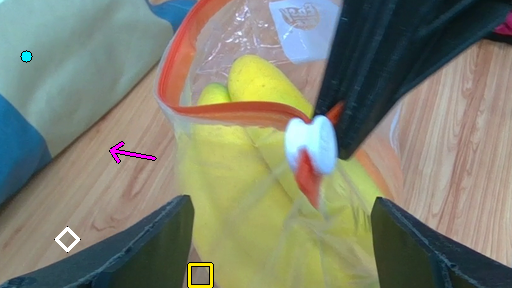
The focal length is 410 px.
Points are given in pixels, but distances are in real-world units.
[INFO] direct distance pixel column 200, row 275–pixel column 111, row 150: 0.176 m
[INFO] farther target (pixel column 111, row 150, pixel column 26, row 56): pixel column 111, row 150
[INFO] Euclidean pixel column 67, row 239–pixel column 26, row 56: 0.172 m
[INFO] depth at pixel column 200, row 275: 0.369 m
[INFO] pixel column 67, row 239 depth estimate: 0.405 m
